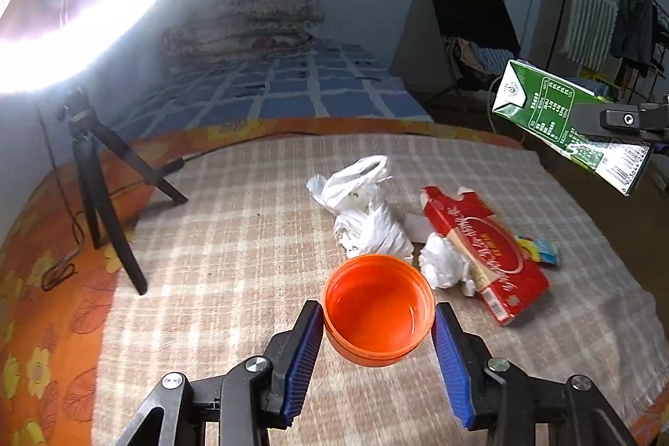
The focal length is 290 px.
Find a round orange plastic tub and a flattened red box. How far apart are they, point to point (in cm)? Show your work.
Round orange plastic tub: pixel (374, 296), depth ≈ 12.6 cm
Flattened red box: pixel (487, 248), depth ≈ 25.7 cm
Offset in the image plane ≈ 10.7 cm
Depth offset = 25.7 - 12.6 = 13.1 cm
Total distance = √(offset in the image plane² + depth offset²) = √(10.7² + 13.1²) = 16.9 cm
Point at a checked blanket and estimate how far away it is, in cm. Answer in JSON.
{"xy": [223, 238], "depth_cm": 27.2}
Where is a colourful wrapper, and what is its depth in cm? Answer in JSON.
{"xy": [541, 248], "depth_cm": 30.4}
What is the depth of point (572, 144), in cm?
13.5
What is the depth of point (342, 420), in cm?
17.2
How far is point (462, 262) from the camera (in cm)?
24.0
